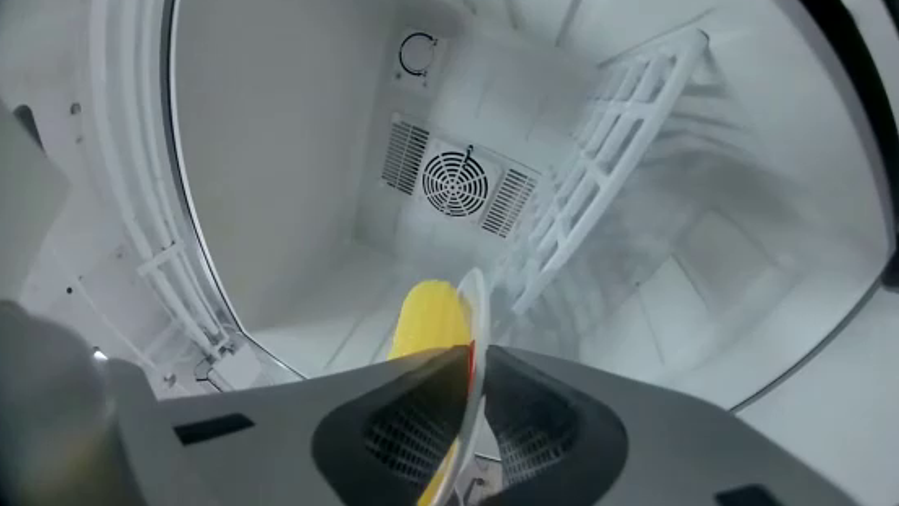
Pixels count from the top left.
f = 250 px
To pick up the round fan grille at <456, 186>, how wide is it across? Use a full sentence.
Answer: Measured across, the round fan grille at <456, 186> comes to 84 millimeters.
